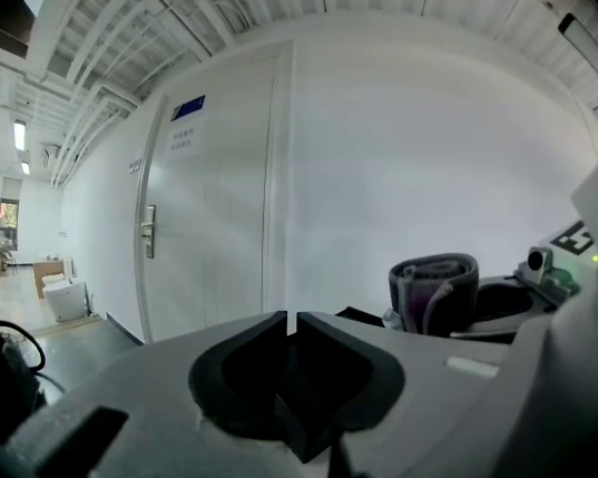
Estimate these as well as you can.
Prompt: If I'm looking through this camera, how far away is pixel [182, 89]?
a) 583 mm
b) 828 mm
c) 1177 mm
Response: b

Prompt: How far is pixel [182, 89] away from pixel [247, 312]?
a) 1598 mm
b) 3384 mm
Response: a

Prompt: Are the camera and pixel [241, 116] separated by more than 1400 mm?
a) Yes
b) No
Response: b

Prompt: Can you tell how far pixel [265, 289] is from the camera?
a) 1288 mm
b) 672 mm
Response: b

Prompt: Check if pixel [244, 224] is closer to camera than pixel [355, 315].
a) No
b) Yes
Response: a

